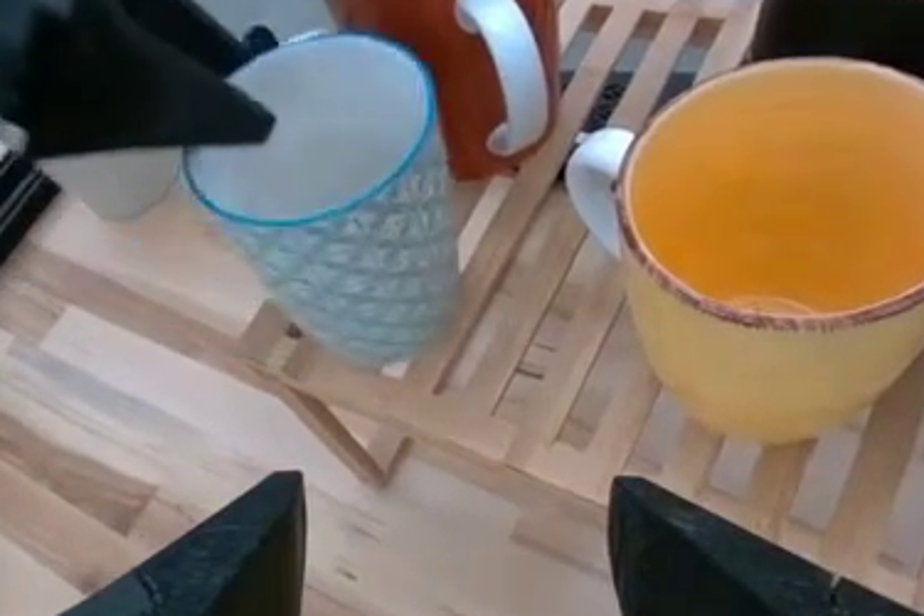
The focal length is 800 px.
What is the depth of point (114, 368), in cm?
62.0
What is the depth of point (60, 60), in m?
0.23
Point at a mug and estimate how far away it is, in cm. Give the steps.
Location: (789, 210)
Endpoints: (731, 71), (883, 389)
Size in pixels = √((883 − 731)² + (389 − 71)²) = 352 px
Actual size ≈ 9.5 cm
Depth = focal length × actual size / size in pixels = 800 × 9.5 / 352 = 21.6 cm
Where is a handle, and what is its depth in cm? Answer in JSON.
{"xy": [489, 13], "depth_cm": 26.7}
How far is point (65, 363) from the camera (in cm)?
63.8
